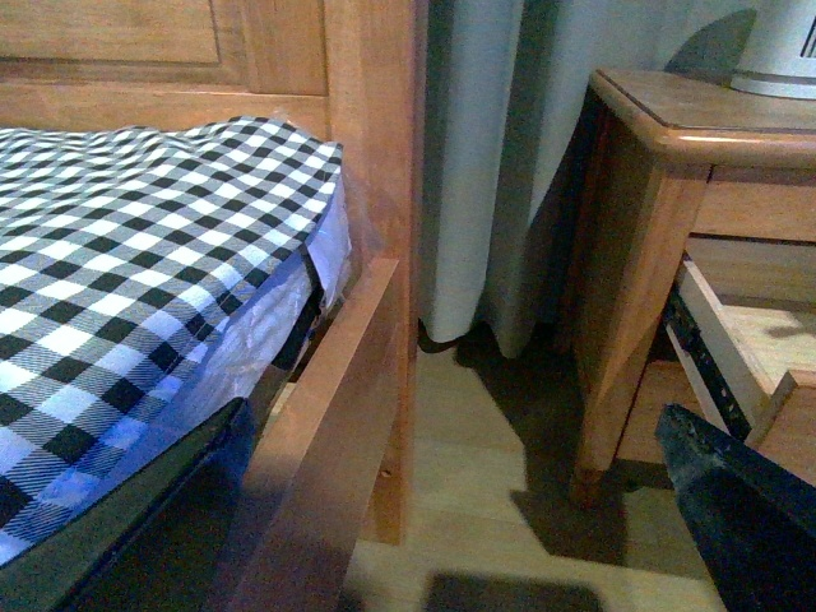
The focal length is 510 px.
The distance separating the nightstand @ (638, 268) from the fingertips is 0.427m.
